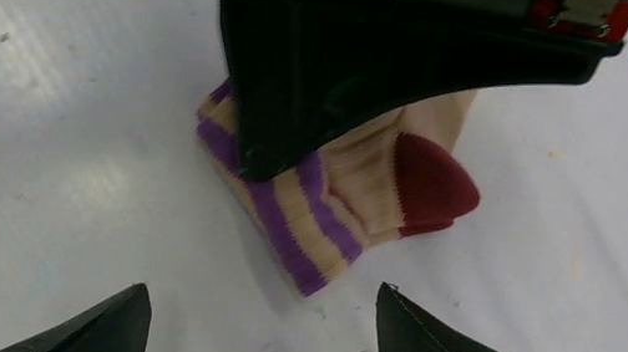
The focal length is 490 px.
**In this wrist-cam shot, is the sock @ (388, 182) on the left or the right side of the fingers?**
right

**Would moving the gripper 6 cm in its pointing direction leave it still before the sock? Return a boolean.**
true

